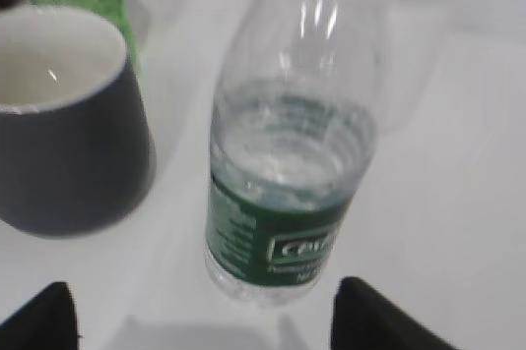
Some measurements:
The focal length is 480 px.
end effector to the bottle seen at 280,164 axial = 5 cm
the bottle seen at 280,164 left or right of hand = Right
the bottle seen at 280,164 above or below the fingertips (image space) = Above
